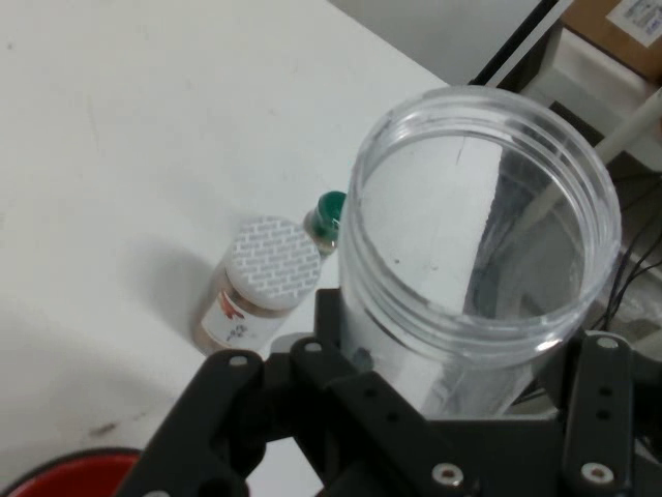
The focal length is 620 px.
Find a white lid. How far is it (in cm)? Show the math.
Pixel: (274, 261)
Opposite edges: (232, 249), (318, 278)
Size in pixels = √((318 - 232)² + (278 - 249)²) = 91 px
True size ≈ 6.1 cm
Distance = focal length × true size / size in pixels = 620 × 6.1 / 91 = 41.6 cm
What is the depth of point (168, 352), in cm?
47.7
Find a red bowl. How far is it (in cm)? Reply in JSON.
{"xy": [88, 473], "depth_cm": 36.8}
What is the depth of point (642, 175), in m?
1.34
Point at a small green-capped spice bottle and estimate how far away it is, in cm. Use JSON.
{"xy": [323, 220], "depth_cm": 47.7}
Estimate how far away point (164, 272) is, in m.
0.51
